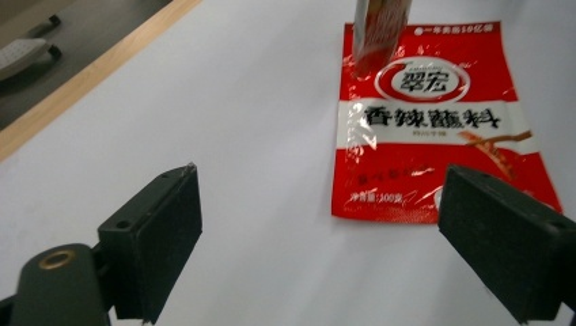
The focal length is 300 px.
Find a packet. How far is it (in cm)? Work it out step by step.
Pixel: (431, 114)
Endpoints: (338, 124), (524, 121)
Size in the image = √((524 − 338)² + (124 − 121)²) = 186 px
Actual size ≈ 15.4 cm
Distance = focal length × actual size ÷ size in the image = 300 × 15.4 ÷ 186 = 24.8 cm
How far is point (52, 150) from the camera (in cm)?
32.0
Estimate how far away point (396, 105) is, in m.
0.273
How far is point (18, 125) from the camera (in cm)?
38.1
